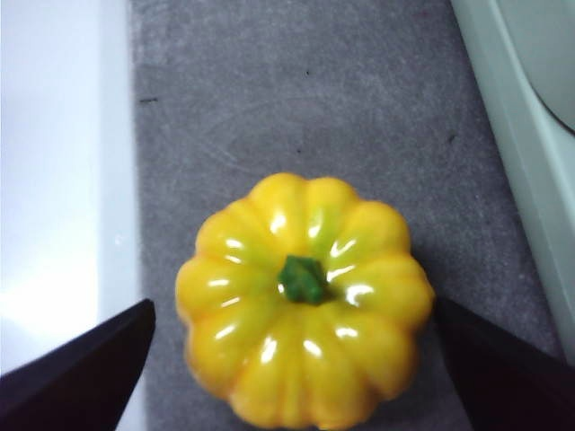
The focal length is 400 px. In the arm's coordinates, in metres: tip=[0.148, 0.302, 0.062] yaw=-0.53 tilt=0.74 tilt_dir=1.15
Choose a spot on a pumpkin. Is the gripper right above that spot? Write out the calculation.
Pumpkin: pixel (300, 300)
Where the gripper would land: (297, 311)
Offset right in the image ~ 0.002 m
Offset up in the image ~ 0.001 m
Image right, in the arm's axes = (cos(yaw), sin(yaw)) = (cos(-0.53), sin(-0.53)) = (0.863, -0.506)
Image up, in the arm's axes = (-sin(yaw), cos(yaw)) = (0.506, 0.863)
Move = offset right * image right + offset up * image up = 0.002 * (0.863, -0.506) + 0.001 * (0.506, 0.863) = (0.002, 0.000) m
New position = tip + move = (0.148, 0.302) + (0.002, 0.000) = (0.150, 0.302) m
Distance to move = sqrt(0.002**2 + 0.000**2) = 0.002 m
Lined up (within 0.02 m)? 0.002 < 0.02, so yes
